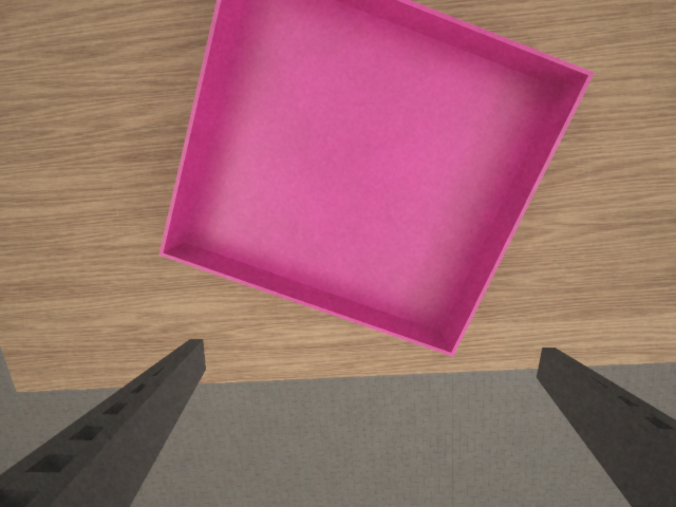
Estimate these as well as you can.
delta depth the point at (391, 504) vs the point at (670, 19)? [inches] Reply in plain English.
From the camera, the point at (391, 504) is more distant than the point at (670, 19) by 36.8 inches.
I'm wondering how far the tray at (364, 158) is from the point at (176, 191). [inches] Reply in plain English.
Between the point at (176, 191) and the tray at (364, 158), the distance is 6.9 inches.
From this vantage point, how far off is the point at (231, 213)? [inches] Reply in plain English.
The distance between the lens and the point at (231, 213) is 14.3 inches.
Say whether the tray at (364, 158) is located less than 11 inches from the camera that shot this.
no
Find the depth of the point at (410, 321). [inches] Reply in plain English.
Relative to the camera, the point at (410, 321) sits at a depth of 15.1 inches.
